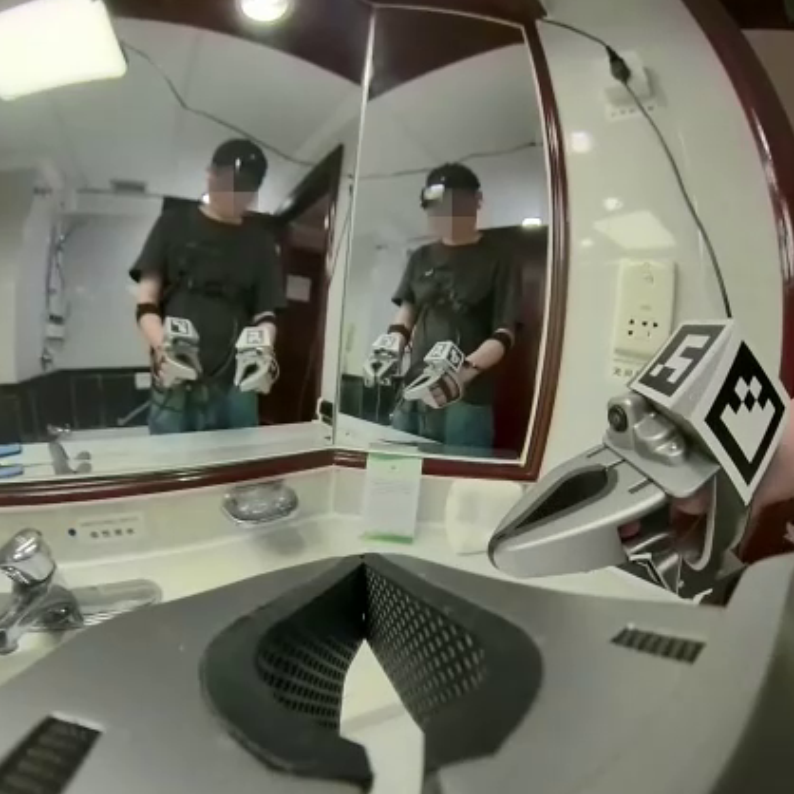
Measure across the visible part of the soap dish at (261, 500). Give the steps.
Physical size ≈ 10.8 cm
Opposite edges: (223, 508), (296, 497)
Apparent size = √((296 - 223)² + (508 - 497)²) = 74 px
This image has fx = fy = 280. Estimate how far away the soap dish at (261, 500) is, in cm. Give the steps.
Depth = focal length · physical size / apparent size = 280 · 10.8 / 74 = 40.9 cm
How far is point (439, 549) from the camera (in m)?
0.439
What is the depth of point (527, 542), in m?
0.137
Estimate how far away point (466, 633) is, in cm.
6.3
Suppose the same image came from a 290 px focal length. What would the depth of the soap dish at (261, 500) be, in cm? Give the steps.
Depth = focal length · physical size / apparent size = 290 · 10.8 / 74 = 42.3 cm
